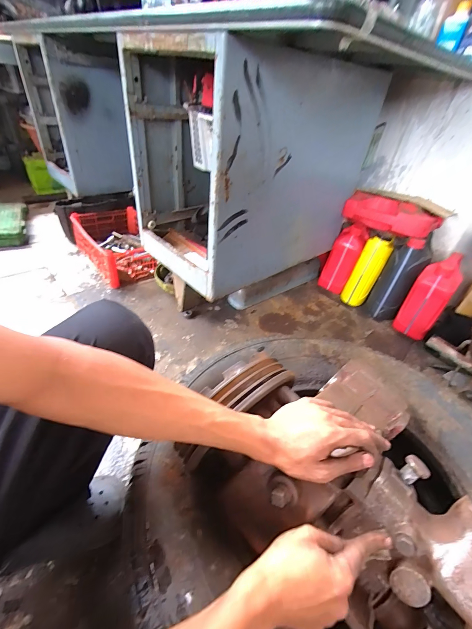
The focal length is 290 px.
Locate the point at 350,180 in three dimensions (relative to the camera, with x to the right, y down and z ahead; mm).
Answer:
(397, -463, 1013)

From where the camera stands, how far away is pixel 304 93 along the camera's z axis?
69.1 cm

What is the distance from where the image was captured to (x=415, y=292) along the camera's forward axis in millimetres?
988

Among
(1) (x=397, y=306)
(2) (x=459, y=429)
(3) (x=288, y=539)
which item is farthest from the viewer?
(1) (x=397, y=306)

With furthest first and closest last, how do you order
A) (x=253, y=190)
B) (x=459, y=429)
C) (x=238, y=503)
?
(x=253, y=190) → (x=459, y=429) → (x=238, y=503)

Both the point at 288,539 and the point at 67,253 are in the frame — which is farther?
the point at 67,253

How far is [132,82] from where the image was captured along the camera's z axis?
2.631ft

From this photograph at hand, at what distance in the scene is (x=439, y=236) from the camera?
1.056 m

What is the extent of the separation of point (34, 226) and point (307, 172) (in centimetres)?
130.8

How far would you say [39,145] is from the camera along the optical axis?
5.161 ft

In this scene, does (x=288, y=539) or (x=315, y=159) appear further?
(x=315, y=159)

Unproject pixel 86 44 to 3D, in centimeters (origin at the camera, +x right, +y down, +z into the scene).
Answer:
(-59.9, -108.4, 117.7)

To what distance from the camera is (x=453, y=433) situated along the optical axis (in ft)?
1.885

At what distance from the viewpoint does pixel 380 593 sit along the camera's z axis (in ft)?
1.118

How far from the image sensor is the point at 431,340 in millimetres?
851

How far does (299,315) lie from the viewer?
1105 mm

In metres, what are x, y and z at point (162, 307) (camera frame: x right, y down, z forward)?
(-0.264, -0.025, 1.054)

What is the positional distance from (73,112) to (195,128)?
695 millimetres

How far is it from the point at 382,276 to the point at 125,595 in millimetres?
1098

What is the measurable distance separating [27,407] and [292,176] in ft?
2.579

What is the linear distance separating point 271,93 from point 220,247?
0.338 metres

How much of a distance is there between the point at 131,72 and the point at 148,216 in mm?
369

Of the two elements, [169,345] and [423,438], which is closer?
[423,438]
